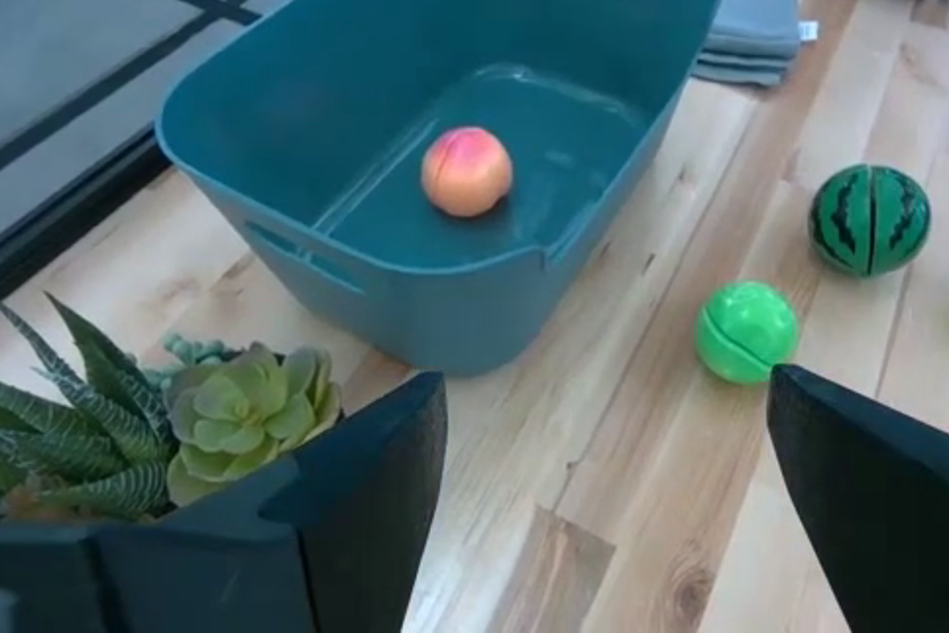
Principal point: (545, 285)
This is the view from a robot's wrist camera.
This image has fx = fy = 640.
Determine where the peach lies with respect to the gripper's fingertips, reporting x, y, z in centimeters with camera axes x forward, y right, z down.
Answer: 25.8, -5.5, -8.6
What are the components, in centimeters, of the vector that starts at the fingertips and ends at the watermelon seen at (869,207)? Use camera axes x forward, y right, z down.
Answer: 23.3, 16.5, -6.2
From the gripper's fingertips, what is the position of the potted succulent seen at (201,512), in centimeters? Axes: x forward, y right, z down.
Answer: -4.8, -4.4, 0.3
